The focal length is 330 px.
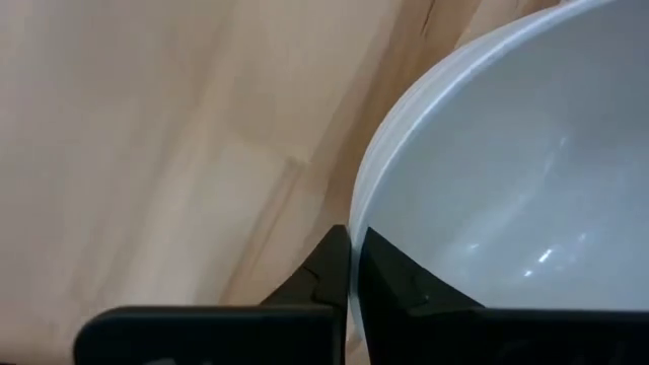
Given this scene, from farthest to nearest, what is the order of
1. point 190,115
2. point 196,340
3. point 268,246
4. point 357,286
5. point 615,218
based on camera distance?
point 268,246
point 190,115
point 615,218
point 357,286
point 196,340

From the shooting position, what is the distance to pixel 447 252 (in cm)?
13.4

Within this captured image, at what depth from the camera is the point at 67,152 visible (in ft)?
0.509

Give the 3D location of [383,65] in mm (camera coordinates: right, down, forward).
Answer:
(31, -65, 178)

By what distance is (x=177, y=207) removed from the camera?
178 mm

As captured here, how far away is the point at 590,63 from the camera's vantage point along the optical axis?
4.10 inches

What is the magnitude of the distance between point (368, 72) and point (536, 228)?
111 mm

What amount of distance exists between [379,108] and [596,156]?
0.102 metres

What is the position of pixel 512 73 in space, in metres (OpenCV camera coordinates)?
(0.058, -0.035, 0.102)

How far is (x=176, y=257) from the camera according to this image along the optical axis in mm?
188

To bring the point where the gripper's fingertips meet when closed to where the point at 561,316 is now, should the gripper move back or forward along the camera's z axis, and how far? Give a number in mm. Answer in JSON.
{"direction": "back", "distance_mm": 74}

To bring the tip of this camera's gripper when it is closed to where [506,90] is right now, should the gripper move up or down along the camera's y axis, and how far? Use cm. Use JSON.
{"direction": "up", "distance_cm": 5.0}

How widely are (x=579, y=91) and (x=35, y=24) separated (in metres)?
0.212

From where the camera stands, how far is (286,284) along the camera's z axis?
6.7 centimetres

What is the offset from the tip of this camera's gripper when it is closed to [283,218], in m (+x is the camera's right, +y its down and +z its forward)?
(-0.036, 0.001, 0.087)

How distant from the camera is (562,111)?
11.6 centimetres

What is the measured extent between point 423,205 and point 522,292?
0.064 metres

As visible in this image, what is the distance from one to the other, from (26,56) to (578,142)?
228 mm

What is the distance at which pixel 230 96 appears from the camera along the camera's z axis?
0.165 m

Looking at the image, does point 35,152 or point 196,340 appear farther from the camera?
point 35,152

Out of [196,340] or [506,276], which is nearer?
[196,340]

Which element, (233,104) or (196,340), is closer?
(196,340)

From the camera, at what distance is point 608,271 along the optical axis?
0.137 meters

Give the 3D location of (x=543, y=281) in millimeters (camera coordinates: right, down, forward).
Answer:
(92, 41, 139)

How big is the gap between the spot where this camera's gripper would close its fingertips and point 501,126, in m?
0.065

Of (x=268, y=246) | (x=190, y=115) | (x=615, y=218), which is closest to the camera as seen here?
(x=615, y=218)
